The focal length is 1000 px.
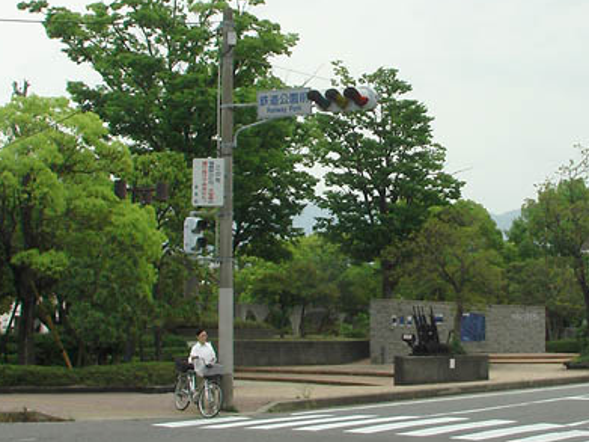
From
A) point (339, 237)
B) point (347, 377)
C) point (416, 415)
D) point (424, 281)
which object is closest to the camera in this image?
point (416, 415)

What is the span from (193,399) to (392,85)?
31.3m

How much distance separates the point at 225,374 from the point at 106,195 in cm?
788

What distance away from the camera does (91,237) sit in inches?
1070

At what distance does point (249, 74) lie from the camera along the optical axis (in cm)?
3790

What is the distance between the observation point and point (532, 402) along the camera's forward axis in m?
25.4

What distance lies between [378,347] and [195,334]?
9.92 m

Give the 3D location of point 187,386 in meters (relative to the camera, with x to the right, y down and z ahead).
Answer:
(-2.36, 3.66, 22.08)

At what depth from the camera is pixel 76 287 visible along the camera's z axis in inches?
1091

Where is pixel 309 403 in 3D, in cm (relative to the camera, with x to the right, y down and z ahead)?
(36, 427, 2336)

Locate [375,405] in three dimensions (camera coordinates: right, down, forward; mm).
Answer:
(2044, 4610, 24931)

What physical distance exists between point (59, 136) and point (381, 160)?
24.9 m

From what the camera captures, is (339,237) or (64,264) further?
(339,237)

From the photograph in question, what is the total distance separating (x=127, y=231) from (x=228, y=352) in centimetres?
602

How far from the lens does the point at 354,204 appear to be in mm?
50515

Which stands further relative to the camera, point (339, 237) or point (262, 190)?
point (339, 237)

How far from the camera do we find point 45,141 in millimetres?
26891

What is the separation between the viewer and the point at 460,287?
39184mm

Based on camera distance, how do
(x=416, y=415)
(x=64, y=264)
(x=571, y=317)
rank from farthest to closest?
1. (x=571, y=317)
2. (x=64, y=264)
3. (x=416, y=415)

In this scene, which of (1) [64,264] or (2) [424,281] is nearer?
(1) [64,264]

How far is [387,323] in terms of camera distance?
1649 inches

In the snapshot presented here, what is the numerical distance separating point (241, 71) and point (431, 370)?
13885mm

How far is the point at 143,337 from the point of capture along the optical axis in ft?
109
